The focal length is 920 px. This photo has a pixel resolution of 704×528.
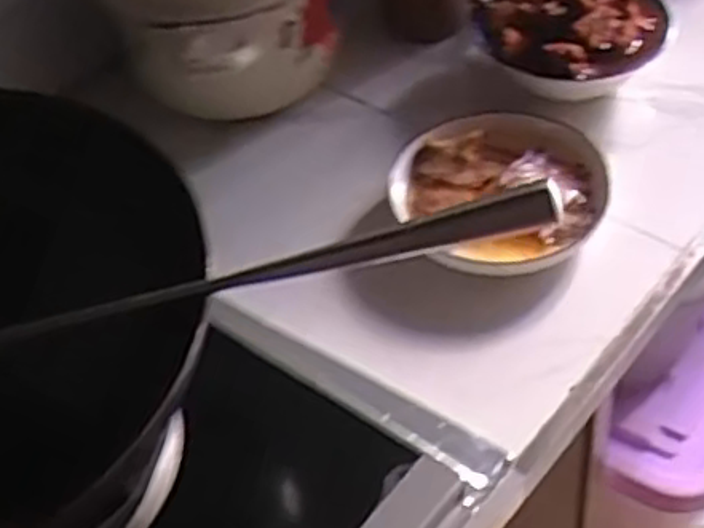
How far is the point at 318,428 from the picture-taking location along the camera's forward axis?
2.078 feet

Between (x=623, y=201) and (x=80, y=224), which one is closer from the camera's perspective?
(x=80, y=224)

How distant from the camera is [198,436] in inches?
25.67

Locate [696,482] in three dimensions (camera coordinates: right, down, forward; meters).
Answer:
(0.402, 0.255, 1.022)

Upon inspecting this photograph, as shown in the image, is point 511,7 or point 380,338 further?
point 511,7

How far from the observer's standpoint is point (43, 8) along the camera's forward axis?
0.826 meters

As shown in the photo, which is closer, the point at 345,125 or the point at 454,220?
the point at 454,220

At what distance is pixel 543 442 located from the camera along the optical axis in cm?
60.6

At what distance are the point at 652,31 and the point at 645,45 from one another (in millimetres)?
19

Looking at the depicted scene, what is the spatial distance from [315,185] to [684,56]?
0.373 meters

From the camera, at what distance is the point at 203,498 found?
2.150 feet

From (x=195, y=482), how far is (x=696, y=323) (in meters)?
0.745

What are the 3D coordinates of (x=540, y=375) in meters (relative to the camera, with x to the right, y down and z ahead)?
(0.136, 0.080, 0.647)

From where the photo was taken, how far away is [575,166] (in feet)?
2.501

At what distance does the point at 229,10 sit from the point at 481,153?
236mm

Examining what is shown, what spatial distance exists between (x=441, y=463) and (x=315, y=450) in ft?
0.313

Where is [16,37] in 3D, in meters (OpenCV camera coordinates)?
(-0.287, -0.196, 0.855)

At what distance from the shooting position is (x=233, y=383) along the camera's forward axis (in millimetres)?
645

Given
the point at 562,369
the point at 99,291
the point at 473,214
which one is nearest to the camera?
the point at 473,214

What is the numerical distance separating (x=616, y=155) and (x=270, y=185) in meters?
0.329

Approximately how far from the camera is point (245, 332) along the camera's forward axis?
67.6 centimetres

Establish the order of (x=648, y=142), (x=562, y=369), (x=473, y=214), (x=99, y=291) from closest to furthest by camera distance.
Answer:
(x=473, y=214), (x=99, y=291), (x=562, y=369), (x=648, y=142)

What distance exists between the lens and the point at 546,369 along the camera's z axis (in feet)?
2.136
